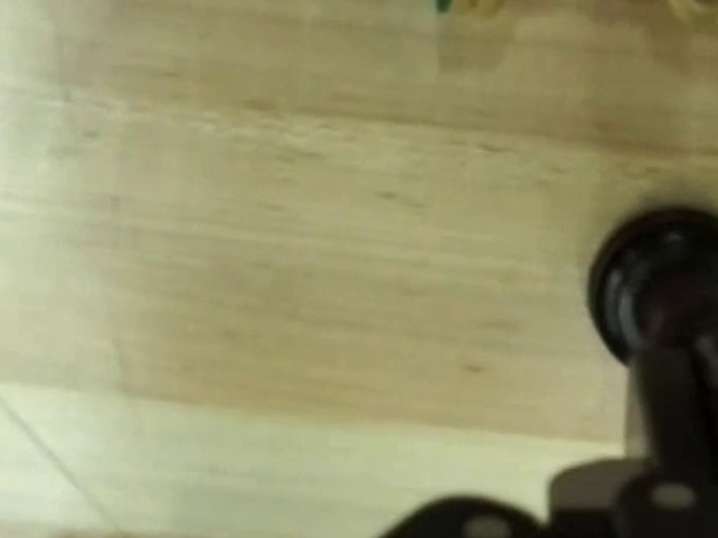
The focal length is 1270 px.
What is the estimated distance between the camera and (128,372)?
0.227 m

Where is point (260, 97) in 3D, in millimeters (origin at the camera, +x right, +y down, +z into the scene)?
(-16, -28, 212)

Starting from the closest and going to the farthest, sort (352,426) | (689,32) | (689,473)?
(689,473), (689,32), (352,426)

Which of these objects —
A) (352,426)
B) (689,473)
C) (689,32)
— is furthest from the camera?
(352,426)

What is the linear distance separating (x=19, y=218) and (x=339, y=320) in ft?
0.181

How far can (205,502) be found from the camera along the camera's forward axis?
9.16 inches

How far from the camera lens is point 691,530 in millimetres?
118

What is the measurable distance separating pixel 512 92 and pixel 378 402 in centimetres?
5.9

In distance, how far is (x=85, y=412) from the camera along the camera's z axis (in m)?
0.230

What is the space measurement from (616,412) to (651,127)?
0.052 metres

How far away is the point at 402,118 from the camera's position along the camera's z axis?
0.211 metres

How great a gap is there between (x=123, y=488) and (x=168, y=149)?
0.205 ft

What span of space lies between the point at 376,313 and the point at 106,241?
47 millimetres

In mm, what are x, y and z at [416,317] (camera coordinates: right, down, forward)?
(10, 8, 221)

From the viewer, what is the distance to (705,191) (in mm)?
211

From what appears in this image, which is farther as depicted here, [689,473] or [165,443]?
[165,443]

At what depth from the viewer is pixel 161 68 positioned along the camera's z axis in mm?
212

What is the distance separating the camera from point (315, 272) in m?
0.219

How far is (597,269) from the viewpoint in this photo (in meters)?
0.209

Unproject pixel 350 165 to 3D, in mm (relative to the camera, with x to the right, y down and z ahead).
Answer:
(-1, -17, 214)

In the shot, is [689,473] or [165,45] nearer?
[689,473]

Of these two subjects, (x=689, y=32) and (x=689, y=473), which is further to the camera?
(x=689, y=32)
